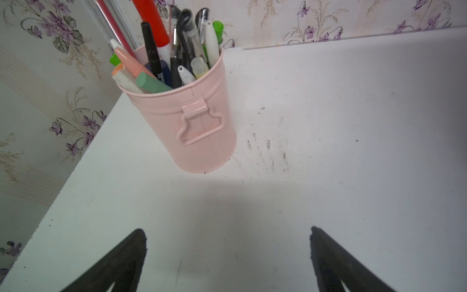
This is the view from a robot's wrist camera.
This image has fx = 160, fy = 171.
Operator: Is the pink metal cup at a distance of less than 1 inch from the tips of the gripper fingers?
Robot: No
